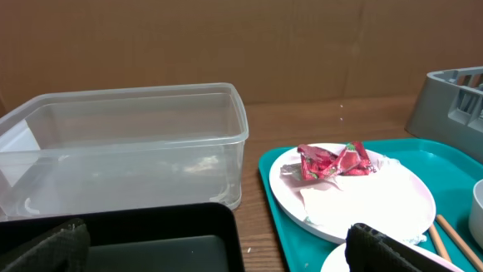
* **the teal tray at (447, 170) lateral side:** right
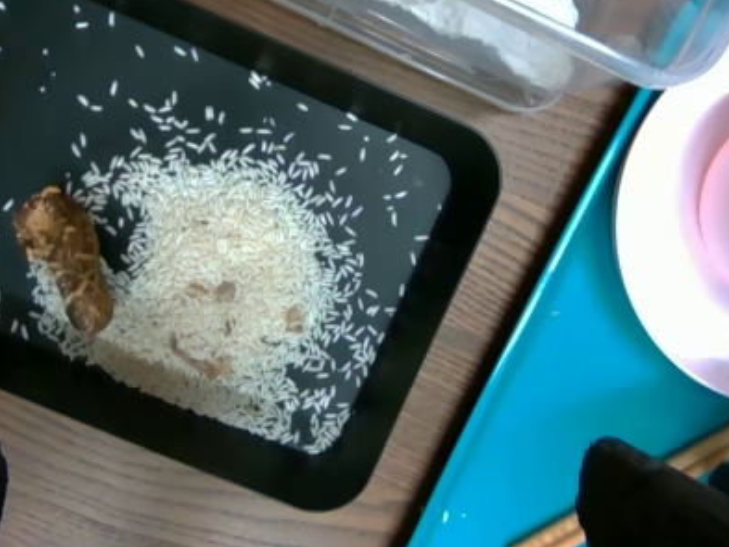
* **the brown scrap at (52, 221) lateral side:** left
